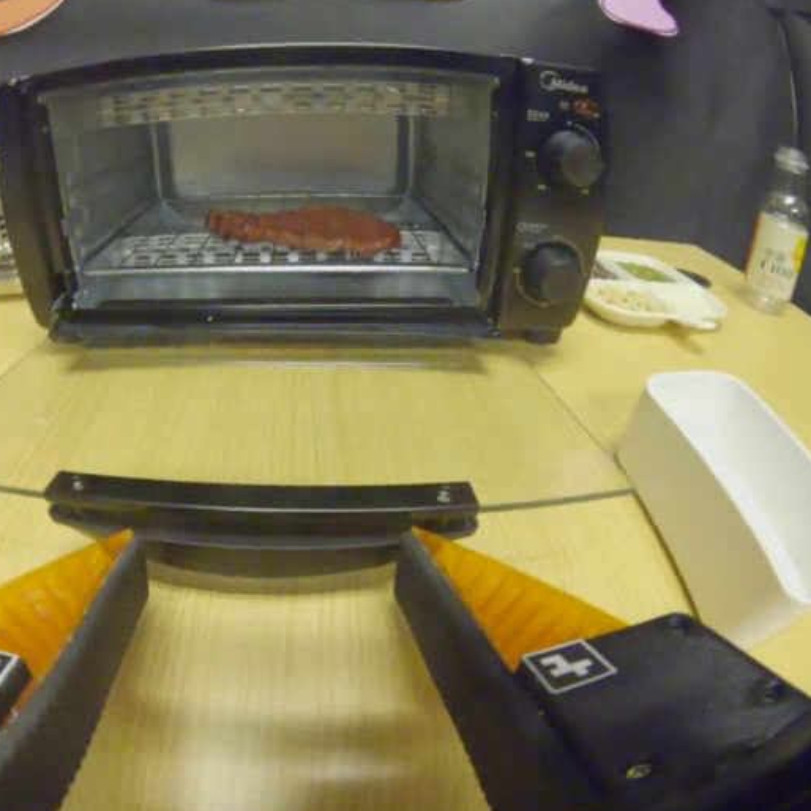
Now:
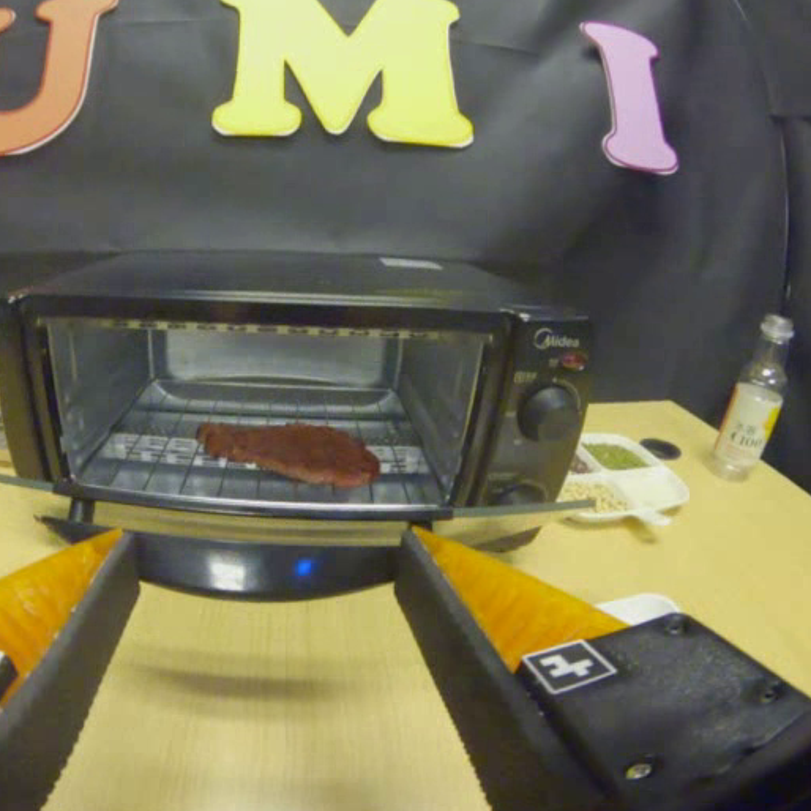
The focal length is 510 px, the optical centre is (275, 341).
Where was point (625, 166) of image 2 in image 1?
[625, 23]
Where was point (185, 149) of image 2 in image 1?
[181, 9]
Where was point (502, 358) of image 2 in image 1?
[511, 102]
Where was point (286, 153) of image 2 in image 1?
[282, 6]
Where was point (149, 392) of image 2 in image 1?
[156, 208]
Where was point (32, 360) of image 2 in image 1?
[33, 143]
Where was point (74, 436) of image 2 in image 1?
[77, 223]
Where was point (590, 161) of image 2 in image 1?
[589, 16]
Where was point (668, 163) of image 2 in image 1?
[668, 26]
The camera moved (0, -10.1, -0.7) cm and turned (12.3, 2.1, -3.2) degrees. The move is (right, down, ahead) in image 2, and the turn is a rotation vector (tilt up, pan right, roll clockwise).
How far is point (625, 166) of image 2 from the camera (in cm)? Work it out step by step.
Match in image 1: (625, 23)
Lens distortion: too large to triangulate
Depth ≈ 61.2 cm
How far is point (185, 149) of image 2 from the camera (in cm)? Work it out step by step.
Match in image 1: (181, 9)
Lens distortion: too large to triangulate
Depth ≈ 64.5 cm
